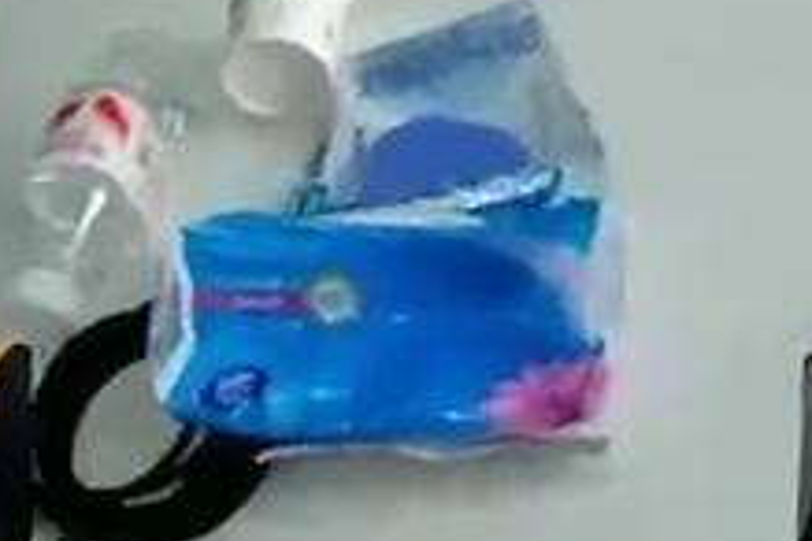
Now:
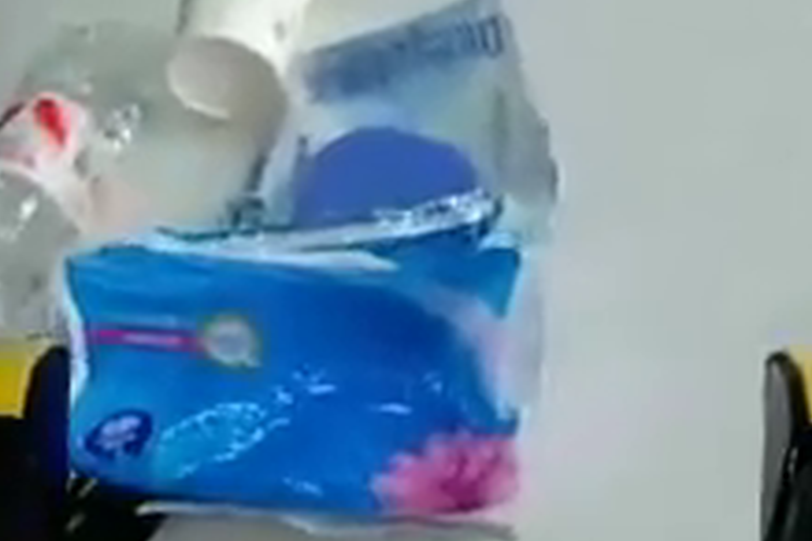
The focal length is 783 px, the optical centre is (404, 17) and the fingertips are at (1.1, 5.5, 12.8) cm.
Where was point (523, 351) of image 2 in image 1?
[607, 286]
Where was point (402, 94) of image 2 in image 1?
[444, 89]
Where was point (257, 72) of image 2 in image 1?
[311, 71]
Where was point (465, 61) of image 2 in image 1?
[504, 57]
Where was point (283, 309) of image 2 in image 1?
[380, 267]
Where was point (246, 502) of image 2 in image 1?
[361, 438]
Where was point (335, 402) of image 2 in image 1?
[436, 345]
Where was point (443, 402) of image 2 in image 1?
[535, 337]
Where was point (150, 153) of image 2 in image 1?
[202, 150]
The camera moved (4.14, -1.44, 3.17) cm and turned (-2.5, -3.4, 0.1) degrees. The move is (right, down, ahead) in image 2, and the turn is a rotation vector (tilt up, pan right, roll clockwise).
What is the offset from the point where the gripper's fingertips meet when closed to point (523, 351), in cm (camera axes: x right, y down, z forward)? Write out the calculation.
In image 1: (607, 286)
Lens distortion: large, but it has little effect on this depth
Corrected for the turn = (607, 286) rotated by (2.5, 3.4, -0.1) degrees = (655, 252)
Shift in x = 655 - 523 = 132 px
Pixels from centre = 655 - 404 = 251 px
Depth = (focal length × move right - pixels from centre × move ahead) / shift = (783 × 4.14 - 251 × 3.17) / 132 = (3241.62 - 795.67) / 132 = 2445.95 / 132 = 18.5 cm
Right of the camera ≈ 3.0 cm
Down from the camera ≈ 8.5 cm
From the fingertips = (right, down, depth) - fingertips = (3.0, 8.5, 18.5) - (1.1, 5.5, 12.8) = (1.9, 3.0, 5.7) cm
Would the fingertips close on that exact spot? no
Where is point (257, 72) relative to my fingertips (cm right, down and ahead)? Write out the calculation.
In image 1: (311, 71)
Lens distortion: small
Corrected for the turn = (311, 71) rotated by (2.5, 3.4, -0.1) degrees = (358, 37)
Shift in x = 358 - 257 = 101 px
Pixels from centre = 358 - 404 = -46 px
Depth = (focal length × move right - pixels from centre × move ahead) / shift = (783 × 4.14 - (-46) × 3.17) / 101 = (3241.62 - (-145.82)) / 101 = 3387.44 / 101 = 33.5 cm
Right of the camera = (x - centre x) × depth / focal length = (257 - 404) × 33.5 / 783 = -6.3 cm
Down from the camera = (y - centre y) × depth / focal length = (72 - 17) × 33.5 / 783 = 2.4 cm
From the fingertips = (right, down, depth) - fingertips = (-6.3, 2.4, 33.5) - (1.1, 5.5, 12.8) = (-7.4, -3.1, 20.7) cm
Would the fingertips close on that exact spot? no
